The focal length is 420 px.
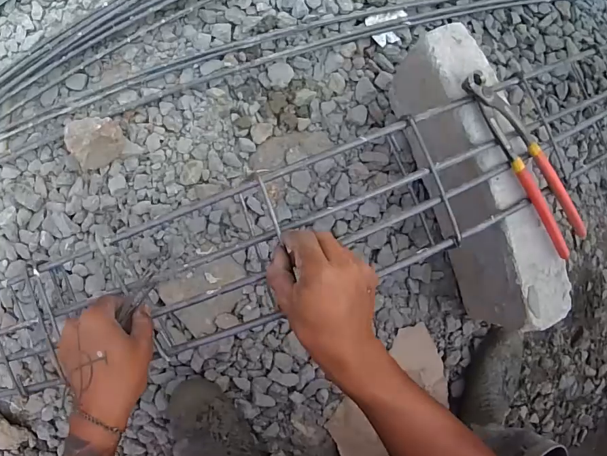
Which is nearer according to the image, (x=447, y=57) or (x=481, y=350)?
(x=447, y=57)

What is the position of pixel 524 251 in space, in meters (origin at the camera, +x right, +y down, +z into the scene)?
(0.246, 0.026, 0.413)

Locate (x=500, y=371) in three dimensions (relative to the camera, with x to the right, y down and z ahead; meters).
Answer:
(0.310, 0.212, 0.559)

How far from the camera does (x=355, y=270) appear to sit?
1.065 ft

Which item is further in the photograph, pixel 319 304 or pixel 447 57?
pixel 447 57

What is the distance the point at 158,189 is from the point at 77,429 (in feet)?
1.199

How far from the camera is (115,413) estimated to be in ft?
0.924

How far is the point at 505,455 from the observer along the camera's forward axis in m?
0.437

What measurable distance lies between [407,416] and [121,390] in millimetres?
227

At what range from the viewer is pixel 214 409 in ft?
1.648

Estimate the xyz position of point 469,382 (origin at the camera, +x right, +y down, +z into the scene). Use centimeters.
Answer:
(27.1, 23.6, 58.8)

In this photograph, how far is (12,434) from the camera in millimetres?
494

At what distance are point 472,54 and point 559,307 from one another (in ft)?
0.973

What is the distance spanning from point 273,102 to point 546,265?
42.8 cm

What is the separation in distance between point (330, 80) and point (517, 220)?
13.62 inches

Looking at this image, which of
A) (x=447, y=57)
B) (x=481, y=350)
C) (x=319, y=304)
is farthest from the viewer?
(x=481, y=350)

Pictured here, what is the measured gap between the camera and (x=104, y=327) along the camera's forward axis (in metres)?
0.310

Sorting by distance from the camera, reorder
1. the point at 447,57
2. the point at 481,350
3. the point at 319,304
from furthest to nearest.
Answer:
the point at 481,350 > the point at 447,57 > the point at 319,304

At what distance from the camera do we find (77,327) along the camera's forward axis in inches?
11.80

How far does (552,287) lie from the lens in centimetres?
40.8

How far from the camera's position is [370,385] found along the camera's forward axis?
12.24 inches

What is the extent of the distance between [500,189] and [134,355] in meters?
0.394
